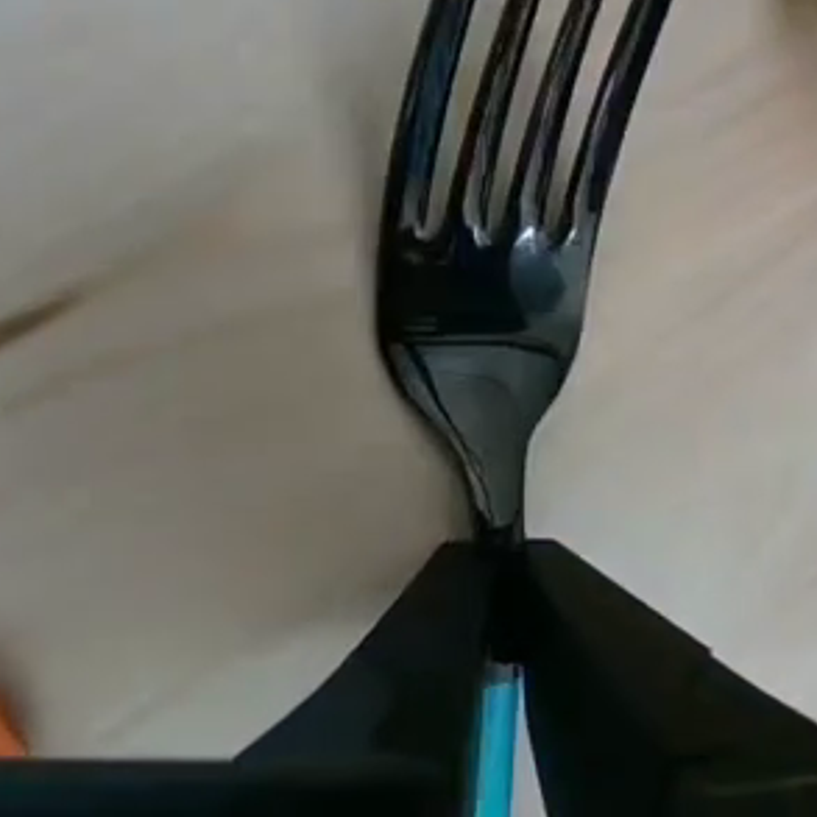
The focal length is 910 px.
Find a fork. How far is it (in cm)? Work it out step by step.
Location: (486, 271)
Edge pixels: (391, 167), (597, 227)
Span in pixels = sqrt((597 - 391)**2 + (227 - 167)**2) = 215 px
Physical span ~ 2.4 cm
Depth = focal length * physical span / span in pixels = 910 * 2.4 / 215 = 10.2 cm
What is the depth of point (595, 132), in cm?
9.7
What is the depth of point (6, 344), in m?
0.088
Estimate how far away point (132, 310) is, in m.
0.092
